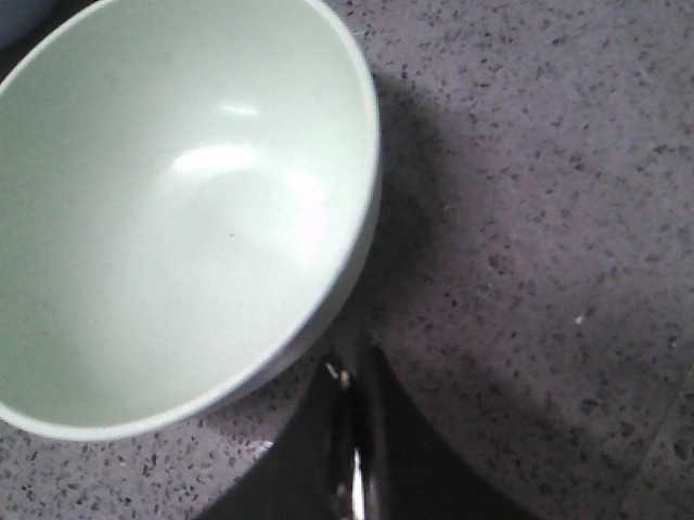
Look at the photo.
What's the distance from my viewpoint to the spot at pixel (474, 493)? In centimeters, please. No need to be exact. 7 cm
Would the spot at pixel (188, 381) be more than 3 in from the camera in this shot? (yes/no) yes
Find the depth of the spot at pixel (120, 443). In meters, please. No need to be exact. 0.17 m
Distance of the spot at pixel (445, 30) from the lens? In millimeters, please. 191 mm
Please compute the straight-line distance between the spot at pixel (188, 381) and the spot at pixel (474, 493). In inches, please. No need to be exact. 4 in
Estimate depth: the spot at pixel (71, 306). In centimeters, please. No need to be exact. 17 cm
